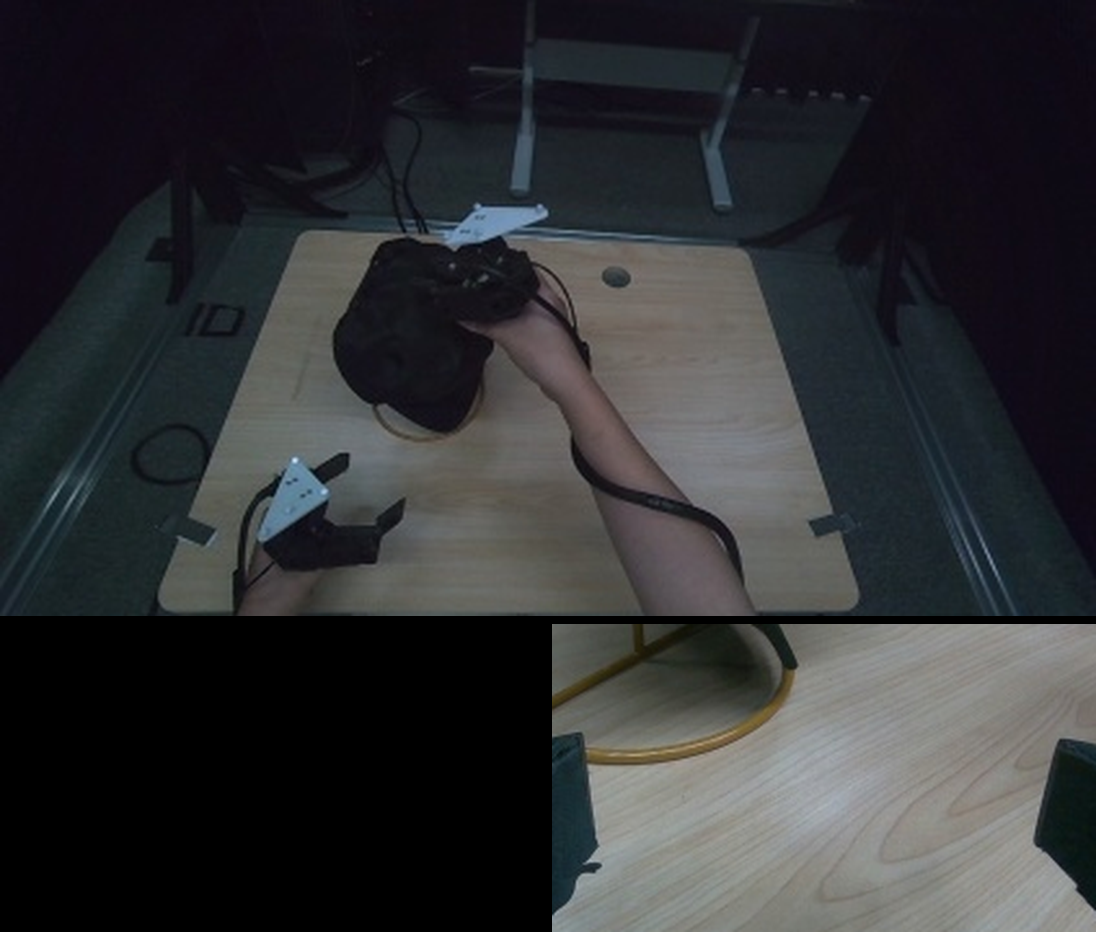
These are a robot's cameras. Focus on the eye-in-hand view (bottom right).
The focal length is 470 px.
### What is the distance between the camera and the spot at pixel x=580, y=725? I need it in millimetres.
roughly 193 mm

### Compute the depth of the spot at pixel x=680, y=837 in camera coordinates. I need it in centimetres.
roughly 16.3 cm

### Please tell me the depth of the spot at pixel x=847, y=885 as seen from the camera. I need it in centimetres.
roughly 16.3 cm

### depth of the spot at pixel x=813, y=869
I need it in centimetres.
roughly 16.4 cm

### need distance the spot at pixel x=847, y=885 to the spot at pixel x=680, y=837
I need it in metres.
roughly 0.060 m

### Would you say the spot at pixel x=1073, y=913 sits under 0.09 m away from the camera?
no

